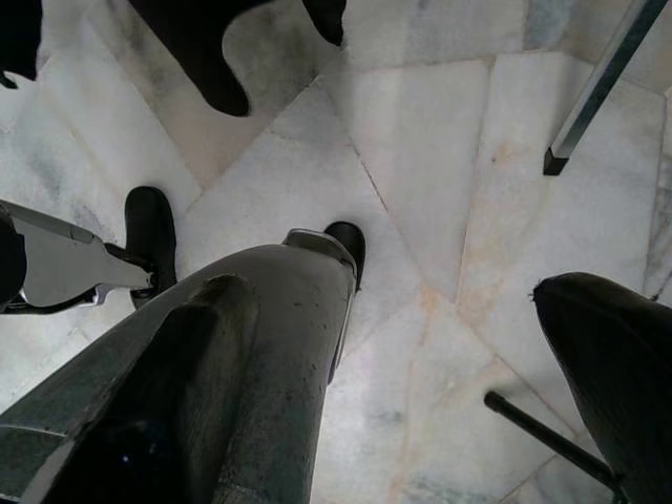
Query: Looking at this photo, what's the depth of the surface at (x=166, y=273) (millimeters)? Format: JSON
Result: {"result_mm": 614}
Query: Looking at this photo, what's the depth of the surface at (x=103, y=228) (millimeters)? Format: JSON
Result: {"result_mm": 616}
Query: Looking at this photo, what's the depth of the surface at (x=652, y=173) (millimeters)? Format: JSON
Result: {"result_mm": 567}
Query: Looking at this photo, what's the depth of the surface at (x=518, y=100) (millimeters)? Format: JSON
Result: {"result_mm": 555}
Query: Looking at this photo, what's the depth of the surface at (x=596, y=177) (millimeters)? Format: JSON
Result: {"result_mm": 569}
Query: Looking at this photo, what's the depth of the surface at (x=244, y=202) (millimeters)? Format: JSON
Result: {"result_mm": 599}
